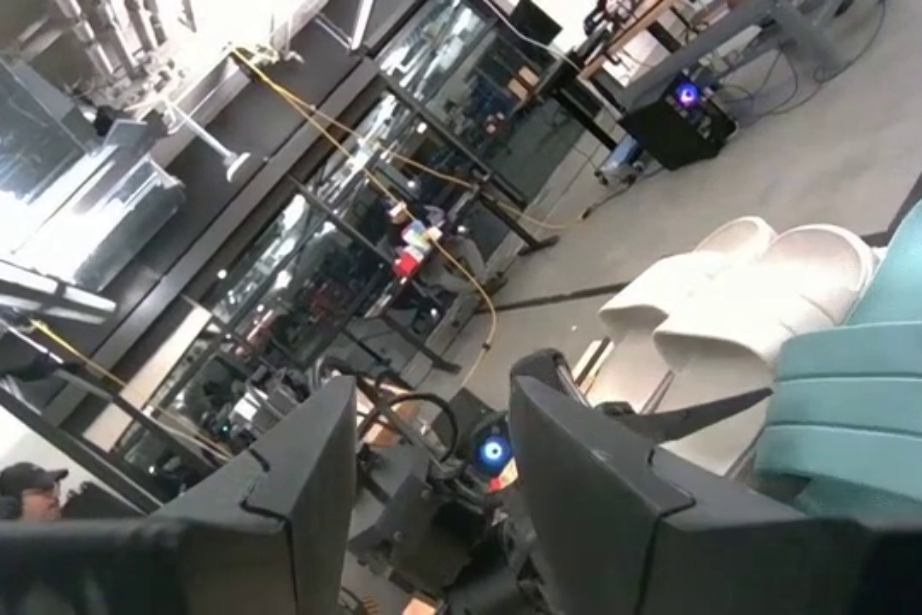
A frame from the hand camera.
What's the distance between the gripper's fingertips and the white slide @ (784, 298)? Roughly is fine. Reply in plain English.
About 315 millimetres.
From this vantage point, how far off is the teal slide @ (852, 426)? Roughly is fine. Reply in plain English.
Close to 234 millimetres.
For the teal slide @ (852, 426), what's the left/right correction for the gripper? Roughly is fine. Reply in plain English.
Looks like 185 millimetres to the right.
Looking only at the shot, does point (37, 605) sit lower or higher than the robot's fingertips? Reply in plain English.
Point (37, 605) is lower in the shot.
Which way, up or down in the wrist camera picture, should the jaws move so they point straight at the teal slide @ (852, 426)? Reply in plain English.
Down, in its own frame.
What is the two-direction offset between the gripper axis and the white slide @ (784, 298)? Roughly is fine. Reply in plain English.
Move the gripper 223 millimetres to the right and 58 millimetres down.
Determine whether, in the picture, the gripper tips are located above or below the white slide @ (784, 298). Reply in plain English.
In the picture, the gripper tips are below the white slide @ (784, 298).
